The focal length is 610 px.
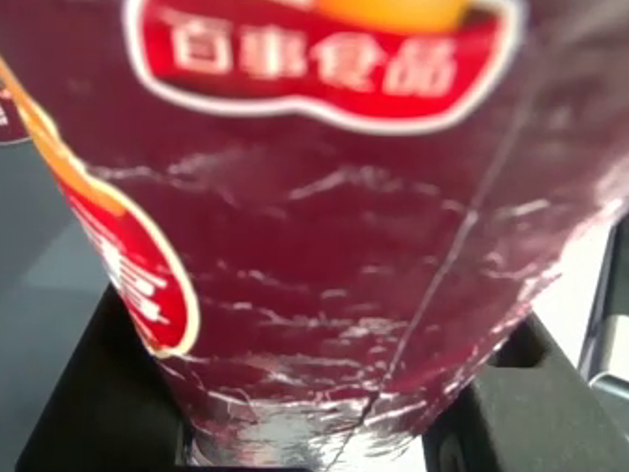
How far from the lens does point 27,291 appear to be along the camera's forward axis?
0.262 meters

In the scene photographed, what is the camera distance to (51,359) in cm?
24.7

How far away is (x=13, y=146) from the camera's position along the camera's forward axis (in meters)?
0.305

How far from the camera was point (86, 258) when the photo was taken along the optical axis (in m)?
0.278

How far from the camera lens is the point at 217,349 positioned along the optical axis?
63 mm

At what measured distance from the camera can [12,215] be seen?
282 millimetres

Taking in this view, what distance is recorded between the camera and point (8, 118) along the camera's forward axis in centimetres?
28.1

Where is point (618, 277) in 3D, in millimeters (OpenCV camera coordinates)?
(226, 30, 483)

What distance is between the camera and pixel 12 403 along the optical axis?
0.769 ft

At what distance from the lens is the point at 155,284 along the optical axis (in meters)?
0.056
